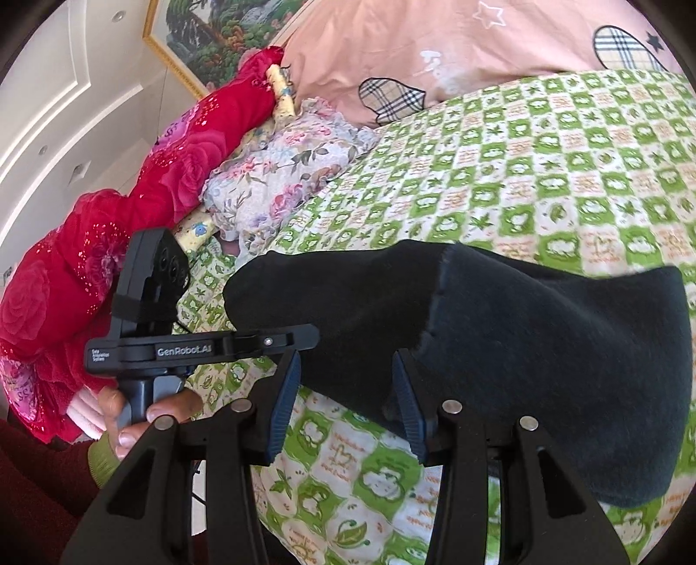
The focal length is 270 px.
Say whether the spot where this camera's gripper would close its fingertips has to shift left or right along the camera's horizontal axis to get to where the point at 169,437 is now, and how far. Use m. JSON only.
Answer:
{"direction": "left", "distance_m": 0.053}

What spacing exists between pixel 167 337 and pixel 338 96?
2.220 feet

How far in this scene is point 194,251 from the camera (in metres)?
0.52

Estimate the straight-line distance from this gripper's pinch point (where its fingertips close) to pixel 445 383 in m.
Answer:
0.05

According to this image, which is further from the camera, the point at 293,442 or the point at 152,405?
the point at 293,442

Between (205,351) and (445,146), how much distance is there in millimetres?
399

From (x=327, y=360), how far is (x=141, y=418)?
0.477ft

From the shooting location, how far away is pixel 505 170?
249mm

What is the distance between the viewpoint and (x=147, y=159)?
22.72 inches

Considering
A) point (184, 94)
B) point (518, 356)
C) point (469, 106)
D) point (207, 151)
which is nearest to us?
point (518, 356)

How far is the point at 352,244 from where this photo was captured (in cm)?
34.9

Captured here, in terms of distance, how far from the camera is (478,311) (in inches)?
4.63

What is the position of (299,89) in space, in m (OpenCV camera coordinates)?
(-0.115, -0.505, 0.544)

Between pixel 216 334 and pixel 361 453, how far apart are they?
0.12 m

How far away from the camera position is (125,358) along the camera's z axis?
0.11m

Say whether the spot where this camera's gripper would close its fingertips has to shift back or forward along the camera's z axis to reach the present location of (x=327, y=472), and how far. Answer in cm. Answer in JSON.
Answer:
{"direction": "forward", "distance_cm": 2.5}

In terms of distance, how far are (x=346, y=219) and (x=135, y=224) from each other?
1.330 ft

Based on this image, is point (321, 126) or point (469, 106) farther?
point (321, 126)

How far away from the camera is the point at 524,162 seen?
235mm

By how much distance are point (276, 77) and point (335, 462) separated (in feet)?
2.72

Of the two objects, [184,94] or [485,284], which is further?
[184,94]

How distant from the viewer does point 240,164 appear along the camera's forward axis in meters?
0.54

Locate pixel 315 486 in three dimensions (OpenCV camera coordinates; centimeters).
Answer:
(-2.1, 14.1, 15.0)

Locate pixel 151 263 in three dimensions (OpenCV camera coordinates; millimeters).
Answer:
(-128, -15, 144)

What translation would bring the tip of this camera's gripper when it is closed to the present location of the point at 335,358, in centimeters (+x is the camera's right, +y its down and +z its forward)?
(-0.8, 1.9, 7.2)

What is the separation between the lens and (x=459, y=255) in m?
0.13

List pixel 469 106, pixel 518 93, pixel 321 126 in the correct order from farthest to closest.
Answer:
pixel 321 126 > pixel 469 106 > pixel 518 93
